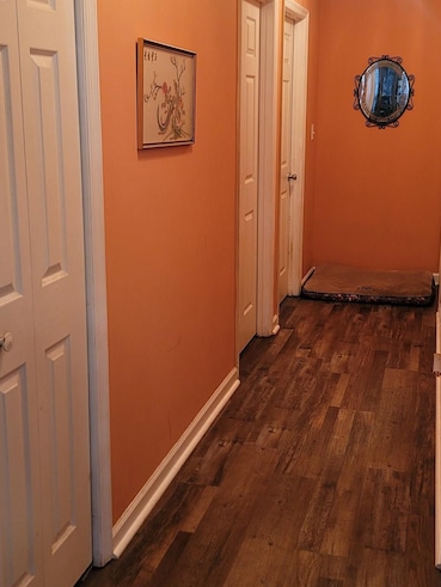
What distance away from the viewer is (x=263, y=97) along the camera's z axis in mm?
4050

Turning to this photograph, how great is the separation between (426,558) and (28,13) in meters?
2.03

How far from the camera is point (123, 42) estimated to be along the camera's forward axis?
2.06 m

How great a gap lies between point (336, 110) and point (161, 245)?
354 centimetres

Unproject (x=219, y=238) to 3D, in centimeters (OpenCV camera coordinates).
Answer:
(0, -26, 319)

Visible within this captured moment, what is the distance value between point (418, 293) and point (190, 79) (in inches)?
121

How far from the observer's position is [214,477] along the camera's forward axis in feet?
9.09

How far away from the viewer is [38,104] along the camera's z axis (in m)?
1.69

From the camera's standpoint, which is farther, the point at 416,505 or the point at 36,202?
the point at 416,505

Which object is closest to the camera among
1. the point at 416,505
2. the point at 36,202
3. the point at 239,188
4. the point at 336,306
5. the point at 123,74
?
the point at 36,202

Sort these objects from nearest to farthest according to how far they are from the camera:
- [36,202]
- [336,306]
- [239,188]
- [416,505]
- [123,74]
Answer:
[36,202] < [123,74] < [416,505] < [239,188] < [336,306]

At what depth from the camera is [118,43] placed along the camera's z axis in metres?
2.04

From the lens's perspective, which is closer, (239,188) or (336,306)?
(239,188)

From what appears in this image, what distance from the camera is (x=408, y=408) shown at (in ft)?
11.1

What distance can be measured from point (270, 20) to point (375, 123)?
1.86 m

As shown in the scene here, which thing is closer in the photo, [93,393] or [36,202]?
[36,202]

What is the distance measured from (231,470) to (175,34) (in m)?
1.73

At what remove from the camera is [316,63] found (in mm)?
5336

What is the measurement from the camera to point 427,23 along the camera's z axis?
5190 millimetres

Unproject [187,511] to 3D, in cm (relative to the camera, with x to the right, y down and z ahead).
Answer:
(-12, 80, 254)

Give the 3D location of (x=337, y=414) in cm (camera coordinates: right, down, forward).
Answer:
(57, 59, 332)

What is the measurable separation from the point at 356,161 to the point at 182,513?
3853 mm

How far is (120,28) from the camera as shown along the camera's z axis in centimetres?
203
